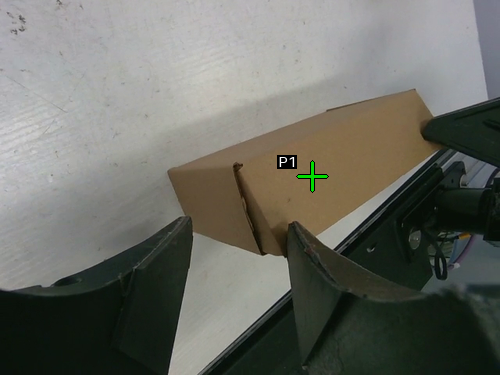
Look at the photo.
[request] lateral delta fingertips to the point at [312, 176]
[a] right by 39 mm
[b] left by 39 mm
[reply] a
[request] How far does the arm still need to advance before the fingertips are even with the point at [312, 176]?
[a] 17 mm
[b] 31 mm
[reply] b
